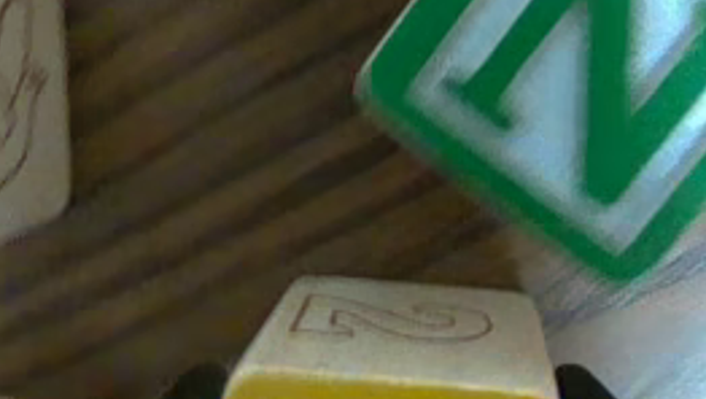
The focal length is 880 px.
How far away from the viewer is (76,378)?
0.114m

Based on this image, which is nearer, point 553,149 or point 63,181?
point 553,149

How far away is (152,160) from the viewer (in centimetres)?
10.7

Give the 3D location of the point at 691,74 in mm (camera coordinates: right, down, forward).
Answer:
(27, -10, 69)

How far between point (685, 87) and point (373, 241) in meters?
0.046

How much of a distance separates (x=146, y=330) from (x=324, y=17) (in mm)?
45

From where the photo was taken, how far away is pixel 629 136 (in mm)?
71

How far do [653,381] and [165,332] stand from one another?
59 millimetres

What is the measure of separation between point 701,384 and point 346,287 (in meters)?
0.044

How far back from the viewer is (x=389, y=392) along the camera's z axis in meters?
0.077

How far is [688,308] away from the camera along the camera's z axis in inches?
4.06

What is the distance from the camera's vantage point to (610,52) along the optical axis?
0.229ft

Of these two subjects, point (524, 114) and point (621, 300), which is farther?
point (621, 300)

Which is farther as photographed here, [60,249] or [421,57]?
[60,249]

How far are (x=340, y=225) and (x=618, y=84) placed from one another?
4.4 cm

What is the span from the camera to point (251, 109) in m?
0.105

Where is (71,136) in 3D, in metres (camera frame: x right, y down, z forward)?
(-0.034, -0.008, 0.108)

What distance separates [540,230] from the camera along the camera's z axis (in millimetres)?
73

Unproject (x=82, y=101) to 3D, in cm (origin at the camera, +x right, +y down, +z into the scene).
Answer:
(-3.3, -1.2, 10.7)

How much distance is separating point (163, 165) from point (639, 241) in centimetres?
5.9

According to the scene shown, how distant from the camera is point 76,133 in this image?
4.25 inches
